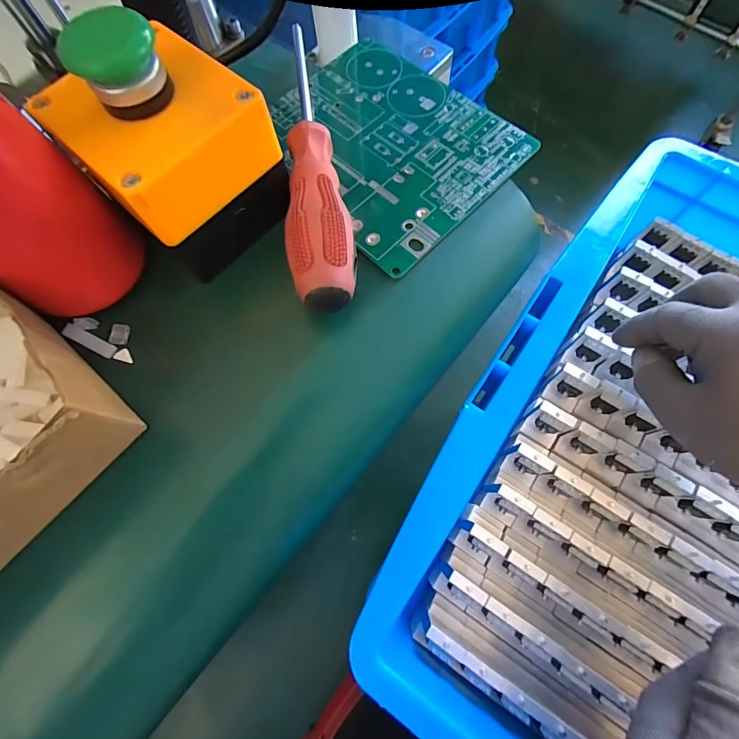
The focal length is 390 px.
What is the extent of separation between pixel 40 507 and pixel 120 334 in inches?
3.25

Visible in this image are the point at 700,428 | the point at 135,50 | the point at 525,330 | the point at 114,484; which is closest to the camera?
the point at 135,50

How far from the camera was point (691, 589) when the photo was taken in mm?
269

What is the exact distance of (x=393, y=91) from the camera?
24.4cm

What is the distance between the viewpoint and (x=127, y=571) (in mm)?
196

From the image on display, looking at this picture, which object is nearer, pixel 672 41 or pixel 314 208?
pixel 314 208

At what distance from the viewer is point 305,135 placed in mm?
204

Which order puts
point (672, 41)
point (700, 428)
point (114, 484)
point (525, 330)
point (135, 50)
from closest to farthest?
point (135, 50)
point (114, 484)
point (700, 428)
point (525, 330)
point (672, 41)

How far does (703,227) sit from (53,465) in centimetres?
46.0

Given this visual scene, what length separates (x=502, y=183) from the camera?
21.9cm

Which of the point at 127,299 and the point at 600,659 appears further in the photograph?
the point at 600,659

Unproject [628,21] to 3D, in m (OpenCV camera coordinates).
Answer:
(0.872, -1.170, 1.293)

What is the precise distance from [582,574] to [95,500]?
0.30 meters

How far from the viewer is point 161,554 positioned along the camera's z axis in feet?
0.66

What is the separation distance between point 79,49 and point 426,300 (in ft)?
0.56

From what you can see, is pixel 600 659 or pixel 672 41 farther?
pixel 672 41

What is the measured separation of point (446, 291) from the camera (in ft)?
0.73

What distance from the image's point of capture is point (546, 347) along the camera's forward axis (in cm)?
25.2

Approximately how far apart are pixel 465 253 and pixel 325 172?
87 millimetres

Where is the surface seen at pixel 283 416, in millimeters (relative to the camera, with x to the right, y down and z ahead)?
(-44, 24, 206)

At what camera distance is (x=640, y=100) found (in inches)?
58.11

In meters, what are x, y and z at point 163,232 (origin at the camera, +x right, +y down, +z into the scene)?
(-0.089, -0.059, 0.171)
